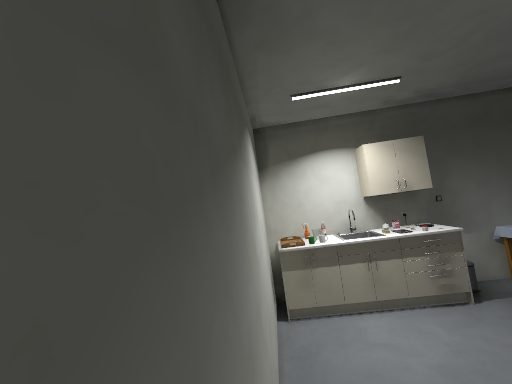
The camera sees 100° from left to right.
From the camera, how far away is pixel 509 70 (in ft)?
8.631

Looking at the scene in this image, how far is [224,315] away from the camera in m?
0.548

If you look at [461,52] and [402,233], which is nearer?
[461,52]

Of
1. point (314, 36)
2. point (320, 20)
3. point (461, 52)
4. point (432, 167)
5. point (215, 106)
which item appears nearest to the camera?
point (215, 106)

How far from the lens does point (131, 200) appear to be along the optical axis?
0.250 meters

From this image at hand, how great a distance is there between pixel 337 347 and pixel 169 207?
2549mm

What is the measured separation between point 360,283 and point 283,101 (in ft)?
7.975

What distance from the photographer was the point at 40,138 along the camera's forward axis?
158 millimetres

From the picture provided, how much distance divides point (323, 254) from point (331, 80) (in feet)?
6.622

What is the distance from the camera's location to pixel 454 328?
219.2 centimetres

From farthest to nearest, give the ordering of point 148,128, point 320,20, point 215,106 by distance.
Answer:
point 320,20
point 215,106
point 148,128

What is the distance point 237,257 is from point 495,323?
9.991 feet

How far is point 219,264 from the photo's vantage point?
0.567m

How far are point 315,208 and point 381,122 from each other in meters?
1.656

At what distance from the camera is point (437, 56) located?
212.2cm

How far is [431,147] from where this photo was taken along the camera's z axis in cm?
322.2

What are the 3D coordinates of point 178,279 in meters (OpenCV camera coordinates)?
(-0.121, 0.136, 0.335)

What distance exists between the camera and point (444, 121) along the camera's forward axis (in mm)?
3224

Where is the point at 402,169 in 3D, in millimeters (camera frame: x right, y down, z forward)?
(1986, -305, 2922)

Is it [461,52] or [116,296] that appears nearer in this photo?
[116,296]

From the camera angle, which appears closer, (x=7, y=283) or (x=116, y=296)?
(x=7, y=283)

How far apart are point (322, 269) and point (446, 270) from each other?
4.788ft

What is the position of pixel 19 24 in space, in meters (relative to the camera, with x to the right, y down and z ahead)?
(-0.170, -0.120, 0.155)
